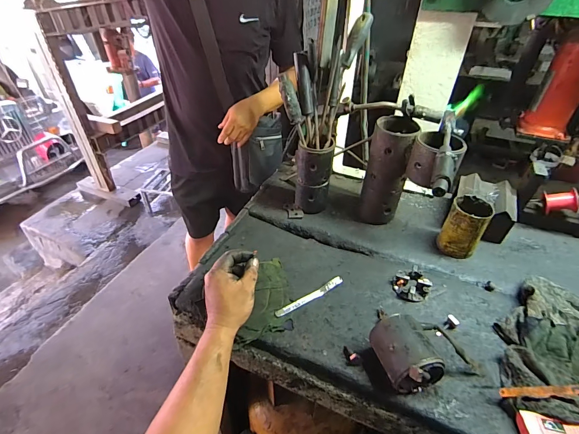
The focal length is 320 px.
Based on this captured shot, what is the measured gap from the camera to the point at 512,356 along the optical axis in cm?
50.6

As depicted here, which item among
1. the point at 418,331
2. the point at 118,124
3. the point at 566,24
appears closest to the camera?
the point at 418,331

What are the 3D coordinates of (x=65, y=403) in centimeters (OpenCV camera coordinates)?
(-83.5, 69.5, 119.2)

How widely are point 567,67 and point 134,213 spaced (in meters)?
2.613

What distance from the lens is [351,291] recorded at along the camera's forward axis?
632 millimetres

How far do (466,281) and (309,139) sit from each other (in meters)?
0.437

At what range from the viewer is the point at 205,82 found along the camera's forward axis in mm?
941

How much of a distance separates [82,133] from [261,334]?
93.46 inches

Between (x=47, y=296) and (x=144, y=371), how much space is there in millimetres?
1094

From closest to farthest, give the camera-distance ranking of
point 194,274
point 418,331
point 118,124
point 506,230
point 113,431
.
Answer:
point 418,331, point 194,274, point 506,230, point 113,431, point 118,124

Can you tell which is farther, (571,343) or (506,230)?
(506,230)

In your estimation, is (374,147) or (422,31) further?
(422,31)

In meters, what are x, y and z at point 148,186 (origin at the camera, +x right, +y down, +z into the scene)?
(-1.115, -0.243, 2.522)

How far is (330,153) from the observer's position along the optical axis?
2.292 ft

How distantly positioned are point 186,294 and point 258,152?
582 millimetres

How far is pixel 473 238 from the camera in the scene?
2.110 feet

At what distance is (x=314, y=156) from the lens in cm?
68.8

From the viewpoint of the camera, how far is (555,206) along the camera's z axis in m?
0.711

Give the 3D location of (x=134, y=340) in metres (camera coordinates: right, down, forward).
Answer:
(-0.686, 0.547, 1.412)

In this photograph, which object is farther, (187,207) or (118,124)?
(118,124)

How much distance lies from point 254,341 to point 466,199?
1.724 ft

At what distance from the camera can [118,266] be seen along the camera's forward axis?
2.064 meters

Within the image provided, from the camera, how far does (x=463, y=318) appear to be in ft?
1.892
